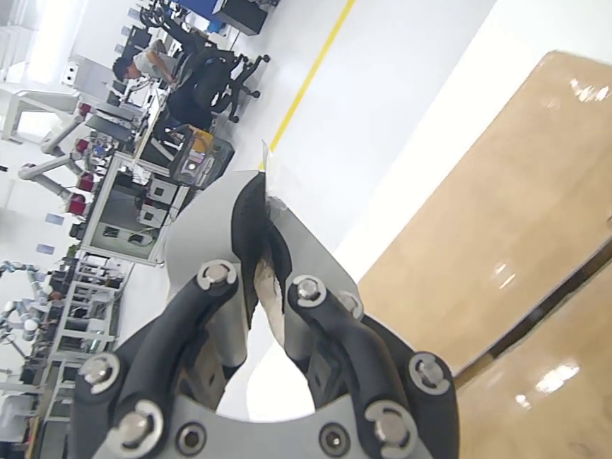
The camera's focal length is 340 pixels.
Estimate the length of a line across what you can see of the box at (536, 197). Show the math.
Physical size ≈ 11.4 cm
Endpoints: (472, 144), (600, 249)
Apparent size = √((600 - 472)² + (249 - 144)²) = 166 px
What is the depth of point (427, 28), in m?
1.444
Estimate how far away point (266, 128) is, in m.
2.521
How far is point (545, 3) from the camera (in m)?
0.407
